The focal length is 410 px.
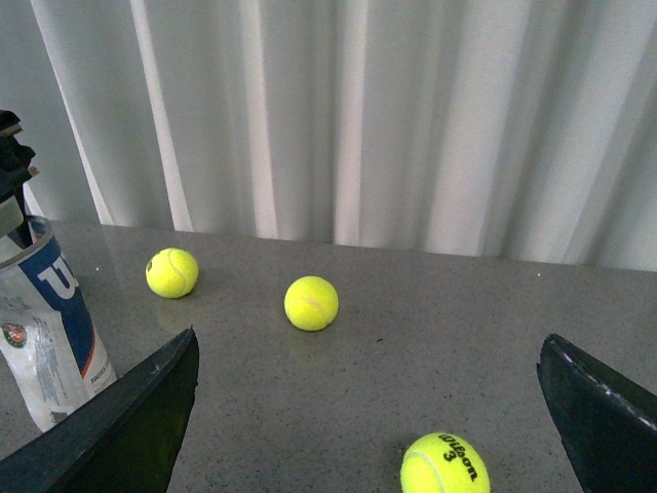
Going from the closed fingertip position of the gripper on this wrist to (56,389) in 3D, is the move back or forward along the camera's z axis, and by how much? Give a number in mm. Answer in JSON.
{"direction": "forward", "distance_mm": 222}

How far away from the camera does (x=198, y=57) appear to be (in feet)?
1.916

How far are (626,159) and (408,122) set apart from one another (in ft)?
1.053

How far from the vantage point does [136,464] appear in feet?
0.243

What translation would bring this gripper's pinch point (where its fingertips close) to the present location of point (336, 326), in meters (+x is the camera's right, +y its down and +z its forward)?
(0.001, 0.073, 0.422)

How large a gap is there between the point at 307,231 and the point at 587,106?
45.3cm

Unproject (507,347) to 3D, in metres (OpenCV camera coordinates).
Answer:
(0.217, 0.117, 0.495)

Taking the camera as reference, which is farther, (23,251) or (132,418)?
(23,251)

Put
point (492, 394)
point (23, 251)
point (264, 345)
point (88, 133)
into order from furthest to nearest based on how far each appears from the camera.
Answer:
point (88, 133)
point (264, 345)
point (492, 394)
point (23, 251)

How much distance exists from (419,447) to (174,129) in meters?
0.557

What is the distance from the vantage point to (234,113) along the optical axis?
0.626 meters

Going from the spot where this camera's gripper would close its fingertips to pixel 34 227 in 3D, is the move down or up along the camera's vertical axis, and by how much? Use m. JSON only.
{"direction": "up", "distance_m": 0.040}

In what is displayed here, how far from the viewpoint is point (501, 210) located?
65.0cm

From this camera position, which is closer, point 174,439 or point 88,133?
point 174,439

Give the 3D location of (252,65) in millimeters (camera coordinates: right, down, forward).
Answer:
(-107, -260, 568)

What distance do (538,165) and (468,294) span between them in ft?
0.732

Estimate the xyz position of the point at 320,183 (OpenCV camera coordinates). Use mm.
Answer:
(-13, -111, 666)

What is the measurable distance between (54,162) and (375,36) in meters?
0.576

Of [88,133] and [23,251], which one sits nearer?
[23,251]

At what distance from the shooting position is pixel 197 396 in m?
0.425

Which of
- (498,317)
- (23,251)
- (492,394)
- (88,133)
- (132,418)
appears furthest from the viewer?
(88,133)

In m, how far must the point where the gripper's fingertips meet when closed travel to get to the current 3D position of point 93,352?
0.313

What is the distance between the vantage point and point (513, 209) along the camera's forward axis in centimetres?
65.4

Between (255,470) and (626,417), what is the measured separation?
0.348 m

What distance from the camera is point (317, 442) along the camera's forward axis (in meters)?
0.382

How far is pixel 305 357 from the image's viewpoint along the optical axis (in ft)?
1.558

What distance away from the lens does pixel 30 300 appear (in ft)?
0.899
